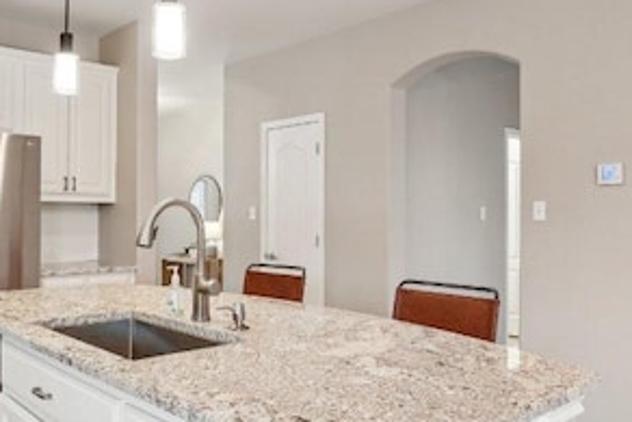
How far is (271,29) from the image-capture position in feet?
15.9

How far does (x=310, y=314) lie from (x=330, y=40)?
319cm

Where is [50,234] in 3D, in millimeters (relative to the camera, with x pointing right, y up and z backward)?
(-1976, -177, -4596)

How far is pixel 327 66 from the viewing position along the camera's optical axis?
5.04 metres

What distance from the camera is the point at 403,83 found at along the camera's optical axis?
4.65 meters

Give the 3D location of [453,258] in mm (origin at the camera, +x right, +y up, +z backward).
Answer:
(1117, -404, -5588)

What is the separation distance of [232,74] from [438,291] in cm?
395

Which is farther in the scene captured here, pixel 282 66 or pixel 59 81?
pixel 282 66

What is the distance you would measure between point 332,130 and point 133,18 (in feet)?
5.50

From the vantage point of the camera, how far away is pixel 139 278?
458 centimetres

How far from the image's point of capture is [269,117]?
5.47m

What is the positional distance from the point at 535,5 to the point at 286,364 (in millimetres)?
3086

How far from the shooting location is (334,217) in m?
4.99

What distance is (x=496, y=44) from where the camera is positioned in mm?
4058

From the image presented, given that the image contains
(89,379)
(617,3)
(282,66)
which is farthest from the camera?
(282,66)

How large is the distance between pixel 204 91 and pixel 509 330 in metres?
4.18

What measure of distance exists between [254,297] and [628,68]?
7.49 ft

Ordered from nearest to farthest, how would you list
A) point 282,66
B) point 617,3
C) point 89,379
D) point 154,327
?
point 89,379, point 154,327, point 617,3, point 282,66

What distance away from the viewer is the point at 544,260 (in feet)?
12.6

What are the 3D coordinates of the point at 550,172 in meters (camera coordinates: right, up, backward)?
(1.29, 0.21, -3.83)

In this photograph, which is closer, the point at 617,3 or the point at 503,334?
the point at 617,3

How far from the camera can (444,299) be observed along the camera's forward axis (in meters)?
2.38

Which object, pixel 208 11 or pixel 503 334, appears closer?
pixel 208 11
